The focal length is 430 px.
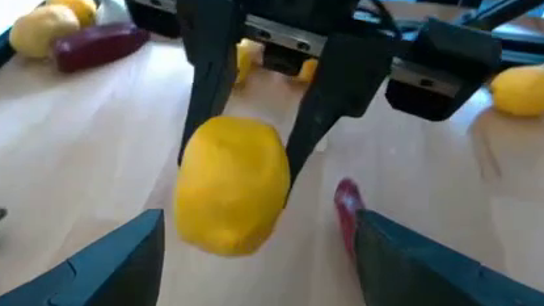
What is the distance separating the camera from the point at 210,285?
29.7 centimetres

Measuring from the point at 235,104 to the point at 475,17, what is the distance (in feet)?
0.933

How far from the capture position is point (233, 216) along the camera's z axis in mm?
167

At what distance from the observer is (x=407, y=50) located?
0.652 ft

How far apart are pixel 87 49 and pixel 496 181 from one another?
435 millimetres

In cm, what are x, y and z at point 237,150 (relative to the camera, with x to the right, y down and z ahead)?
(-1.4, -0.1, 16.9)

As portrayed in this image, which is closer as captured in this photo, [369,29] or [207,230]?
[207,230]

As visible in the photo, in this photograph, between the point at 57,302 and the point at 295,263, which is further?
the point at 295,263

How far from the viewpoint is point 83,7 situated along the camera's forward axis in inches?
19.67

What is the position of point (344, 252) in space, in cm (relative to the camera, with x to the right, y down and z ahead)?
(5.3, 7.5, 32.9)

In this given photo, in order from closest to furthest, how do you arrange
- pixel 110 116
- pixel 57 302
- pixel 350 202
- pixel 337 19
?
pixel 57 302, pixel 337 19, pixel 350 202, pixel 110 116

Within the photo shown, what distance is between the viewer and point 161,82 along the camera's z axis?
0.465 m

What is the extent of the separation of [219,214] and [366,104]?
0.300ft

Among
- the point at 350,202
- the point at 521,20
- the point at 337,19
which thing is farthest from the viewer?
the point at 521,20

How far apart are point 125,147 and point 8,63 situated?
21.6cm

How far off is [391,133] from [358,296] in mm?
187

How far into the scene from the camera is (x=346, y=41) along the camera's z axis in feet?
0.608

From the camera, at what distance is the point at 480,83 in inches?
7.78

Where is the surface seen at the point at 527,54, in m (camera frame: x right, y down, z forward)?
(0.304, -0.118, 0.546)

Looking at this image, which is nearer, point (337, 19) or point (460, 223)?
point (337, 19)

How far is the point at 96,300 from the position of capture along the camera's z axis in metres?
0.062

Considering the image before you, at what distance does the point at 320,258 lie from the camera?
32.3 centimetres

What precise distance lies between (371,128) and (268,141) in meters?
0.283
